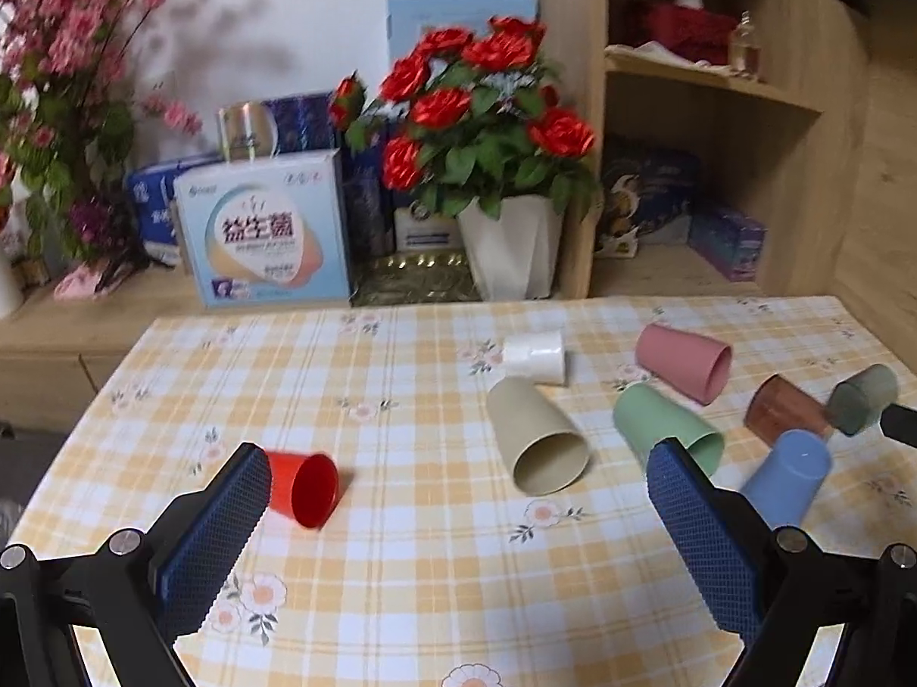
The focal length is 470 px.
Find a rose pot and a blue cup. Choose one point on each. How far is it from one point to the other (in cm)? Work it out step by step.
Rose pot: at (512, 253), depth ≈ 65.0 cm
Blue cup: at (793, 470), depth ≈ 25.2 cm
Offset in the image plane ≈ 25.2 cm
Depth offset = 65.0 - 25.2 = 39.8 cm
Straight-line distance = sqrt(offset in the image plane^2 + depth offset^2) = sqrt(25.2^2 + 39.8^2) = 47.1 cm
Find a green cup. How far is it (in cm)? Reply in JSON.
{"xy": [647, 416], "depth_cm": 38.5}
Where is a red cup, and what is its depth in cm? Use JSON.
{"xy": [301, 477], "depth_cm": 34.9}
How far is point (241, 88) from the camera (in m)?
0.816
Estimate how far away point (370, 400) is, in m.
0.493
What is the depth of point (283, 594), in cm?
28.8
